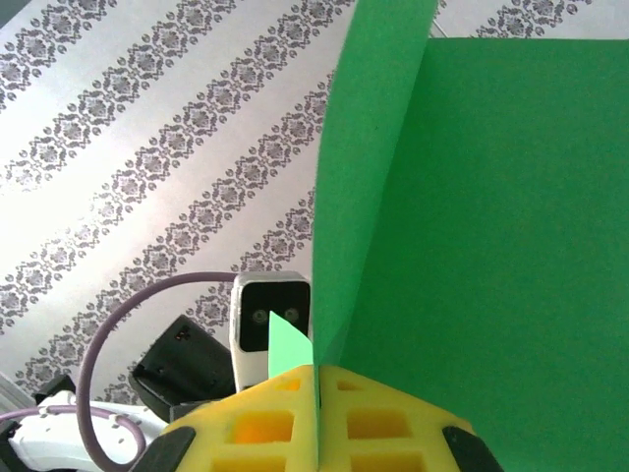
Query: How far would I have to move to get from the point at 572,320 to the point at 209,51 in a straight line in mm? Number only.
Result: 566
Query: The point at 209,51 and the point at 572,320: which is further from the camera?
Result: point at 209,51
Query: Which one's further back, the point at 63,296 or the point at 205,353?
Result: point at 63,296
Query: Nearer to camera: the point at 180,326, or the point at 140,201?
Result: point at 180,326
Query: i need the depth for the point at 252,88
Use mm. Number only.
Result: 559
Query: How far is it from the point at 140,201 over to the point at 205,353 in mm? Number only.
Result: 340
